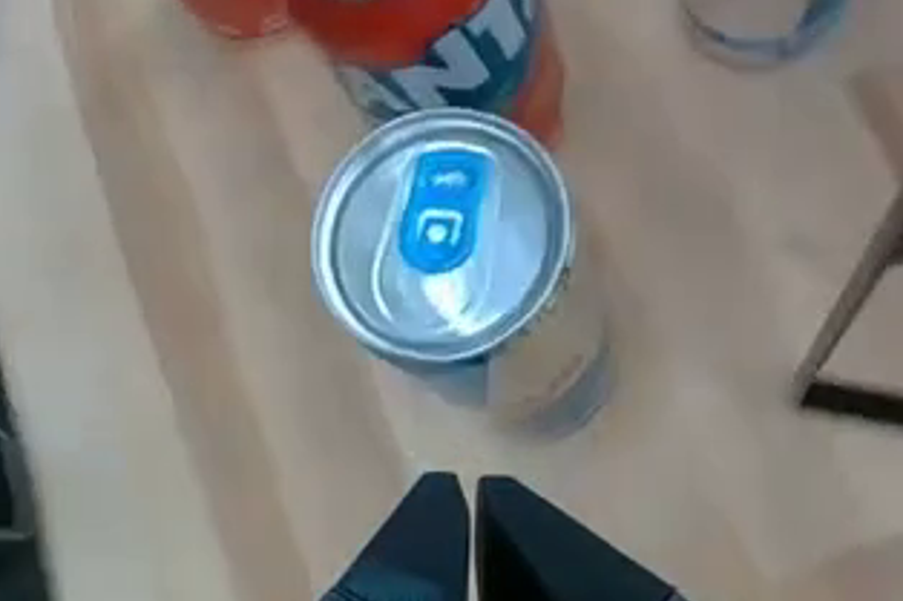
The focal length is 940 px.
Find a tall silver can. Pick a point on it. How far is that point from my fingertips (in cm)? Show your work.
Where the fingertips would meet: at (486, 519), depth ≈ 10.9 cm
Tall silver can: at (450, 268), depth ≈ 18.2 cm
Ahead = object depth - fingertip depth = 18.2 - 10.9 = 7.3 cm
Right of the fingertips ≈ 0.0 cm
Down from the fingertips ≈ -3.6 cm
Total distance = √(ahead² + right² + down²) = √(7.3² + 0.0² + (-3.6)²) = 8.1 cm
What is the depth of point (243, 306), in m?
0.341
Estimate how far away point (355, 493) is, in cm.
31.4
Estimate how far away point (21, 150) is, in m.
0.386
